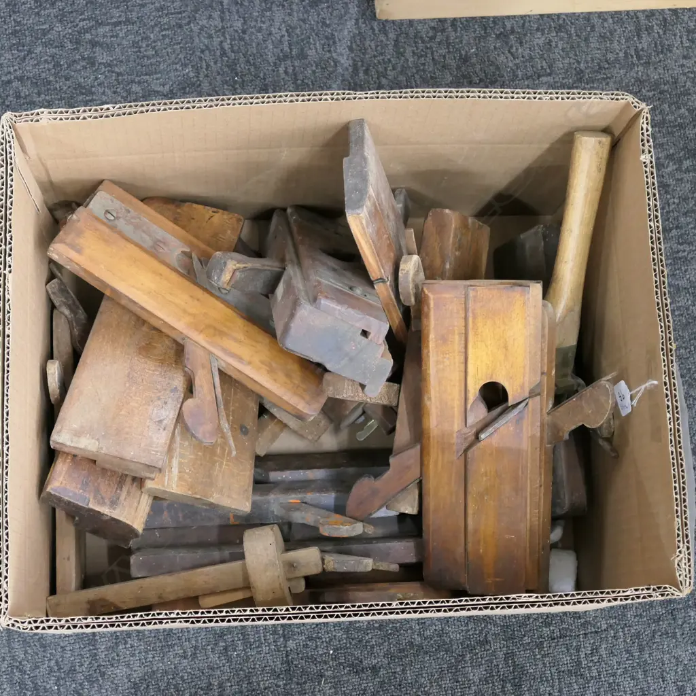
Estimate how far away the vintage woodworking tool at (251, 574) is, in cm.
136.7
